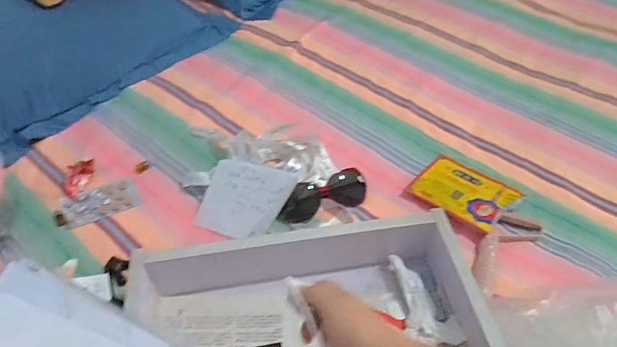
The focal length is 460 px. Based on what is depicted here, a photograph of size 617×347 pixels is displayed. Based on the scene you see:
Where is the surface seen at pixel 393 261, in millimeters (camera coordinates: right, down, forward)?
(108, 112, 588)

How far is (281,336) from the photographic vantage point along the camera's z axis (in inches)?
21.52

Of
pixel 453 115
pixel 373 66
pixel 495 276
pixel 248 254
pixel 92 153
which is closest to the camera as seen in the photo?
pixel 495 276

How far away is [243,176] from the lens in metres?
0.68

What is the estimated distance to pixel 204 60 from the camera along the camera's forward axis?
3.046ft

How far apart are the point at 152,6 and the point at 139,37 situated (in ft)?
0.30

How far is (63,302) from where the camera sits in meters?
0.35

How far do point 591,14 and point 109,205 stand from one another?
1.17m

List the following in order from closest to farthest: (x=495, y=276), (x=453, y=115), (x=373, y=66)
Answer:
(x=495, y=276), (x=453, y=115), (x=373, y=66)

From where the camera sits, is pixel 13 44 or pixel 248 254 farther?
pixel 13 44

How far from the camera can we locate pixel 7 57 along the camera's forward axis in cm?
77.6

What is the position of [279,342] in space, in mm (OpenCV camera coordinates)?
(-34, 199, 542)

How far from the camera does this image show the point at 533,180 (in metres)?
0.72

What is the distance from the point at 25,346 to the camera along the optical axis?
339 mm

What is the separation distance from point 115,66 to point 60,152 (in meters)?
0.21

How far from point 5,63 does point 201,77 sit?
1.057ft

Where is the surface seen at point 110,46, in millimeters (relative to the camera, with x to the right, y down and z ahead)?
(-385, -246, 896)

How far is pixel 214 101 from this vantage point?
0.84 meters

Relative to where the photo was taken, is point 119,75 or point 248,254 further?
point 119,75

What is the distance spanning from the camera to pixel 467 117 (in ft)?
2.70

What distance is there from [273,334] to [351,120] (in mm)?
404

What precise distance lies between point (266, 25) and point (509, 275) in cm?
71.9

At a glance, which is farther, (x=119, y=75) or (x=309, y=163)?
(x=119, y=75)
